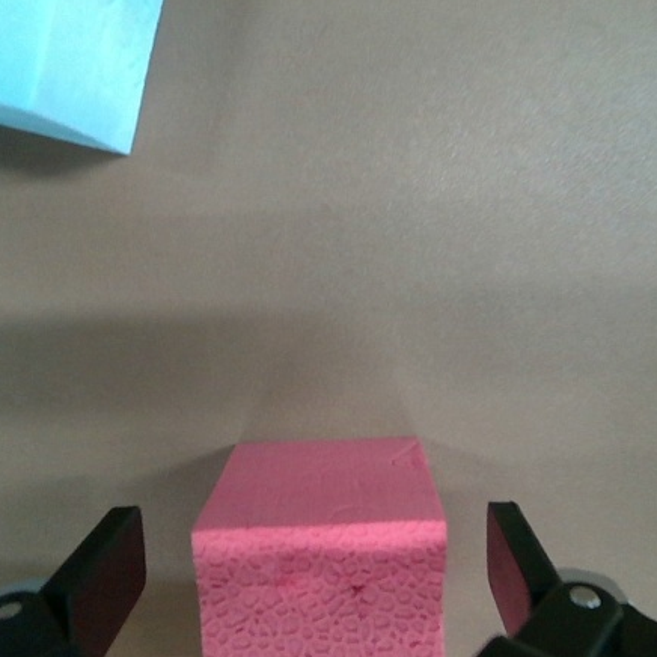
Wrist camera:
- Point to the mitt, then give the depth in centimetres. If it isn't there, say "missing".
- missing
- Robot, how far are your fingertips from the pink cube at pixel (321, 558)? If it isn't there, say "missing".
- 3.5 centimetres
